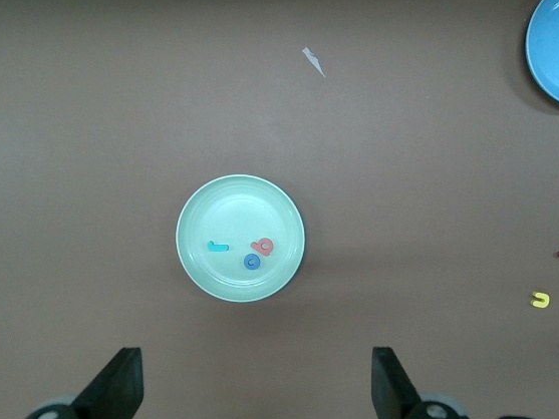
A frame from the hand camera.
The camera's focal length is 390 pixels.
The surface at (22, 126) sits 62 cm from the camera.
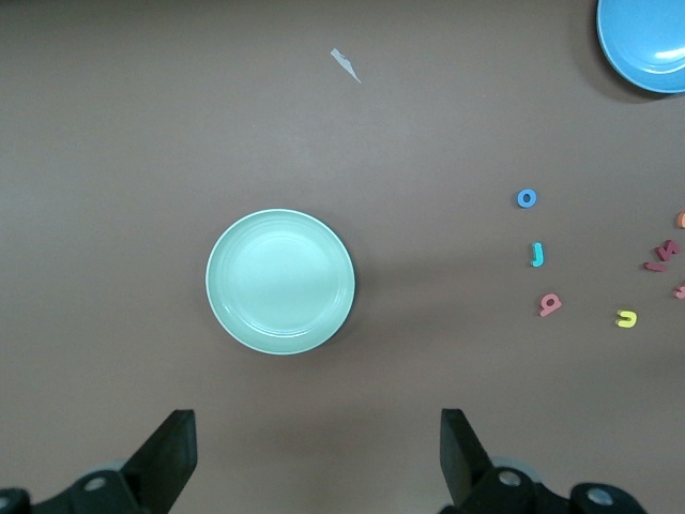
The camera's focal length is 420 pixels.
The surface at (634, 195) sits 56 cm from the camera.
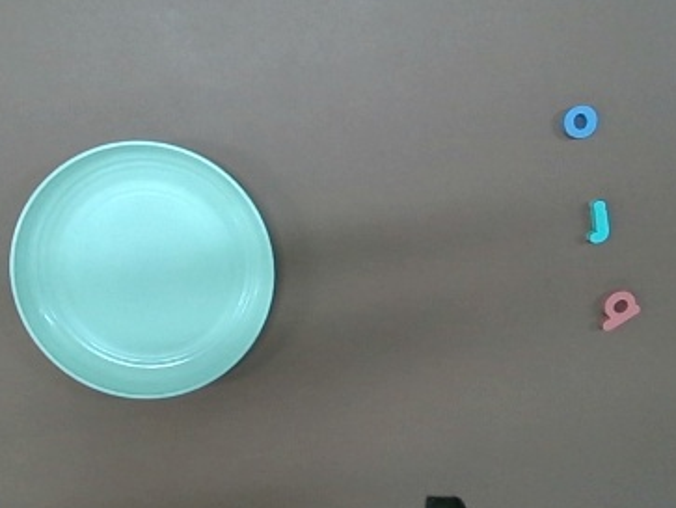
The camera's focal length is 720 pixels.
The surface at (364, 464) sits 60 cm from the camera.
